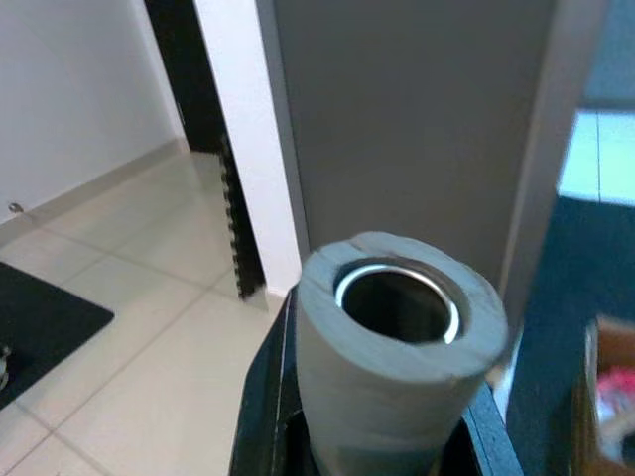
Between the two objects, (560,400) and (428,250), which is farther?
(560,400)

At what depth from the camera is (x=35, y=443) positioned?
0.906 metres

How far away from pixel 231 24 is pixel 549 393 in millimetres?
974

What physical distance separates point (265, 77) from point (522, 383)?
0.837 metres

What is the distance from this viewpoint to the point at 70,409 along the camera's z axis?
966mm

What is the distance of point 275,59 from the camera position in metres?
0.741

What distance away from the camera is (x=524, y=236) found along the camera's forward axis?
0.696m

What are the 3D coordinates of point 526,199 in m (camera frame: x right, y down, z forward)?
(0.339, -0.053, 0.656)

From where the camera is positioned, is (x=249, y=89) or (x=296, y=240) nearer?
(x=249, y=89)

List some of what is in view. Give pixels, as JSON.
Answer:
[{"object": "broom handle", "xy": [400, 337]}]

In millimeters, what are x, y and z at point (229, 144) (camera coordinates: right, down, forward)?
(-210, -209, 958)

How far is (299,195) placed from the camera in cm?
89.5

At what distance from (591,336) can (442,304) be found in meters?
0.874

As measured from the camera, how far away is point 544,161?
2.001 feet

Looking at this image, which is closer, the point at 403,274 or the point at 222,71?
the point at 403,274

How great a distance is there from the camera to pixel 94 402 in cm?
97.3

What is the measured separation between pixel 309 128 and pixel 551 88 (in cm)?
41.3

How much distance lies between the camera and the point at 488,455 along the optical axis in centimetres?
6.6
